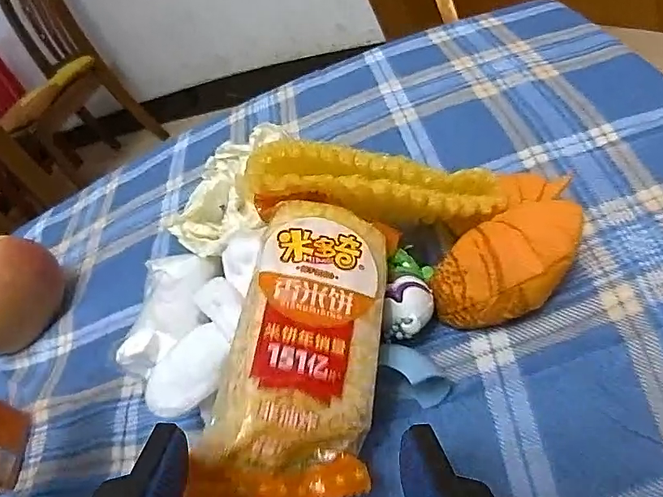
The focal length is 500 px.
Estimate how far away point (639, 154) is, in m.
0.171
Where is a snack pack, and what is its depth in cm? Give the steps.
Location: (293, 408)
Edges: (231, 349), (377, 364)
Size in the image = √((377 - 231)² + (364 - 349)²) = 147 px
Actual size ≈ 4.0 cm
Depth = focal length × actual size / size in the image = 500 × 4.0 / 147 = 13.6 cm
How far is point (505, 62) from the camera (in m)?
0.250
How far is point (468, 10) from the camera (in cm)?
134.6
